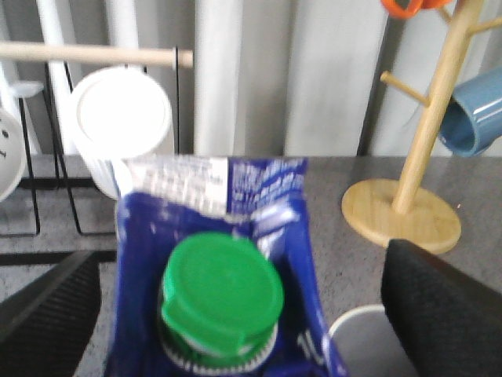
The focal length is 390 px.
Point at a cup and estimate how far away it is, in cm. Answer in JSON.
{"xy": [480, 110], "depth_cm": 37.1}
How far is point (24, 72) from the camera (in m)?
0.465
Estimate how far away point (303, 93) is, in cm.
53.0
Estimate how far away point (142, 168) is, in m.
0.130
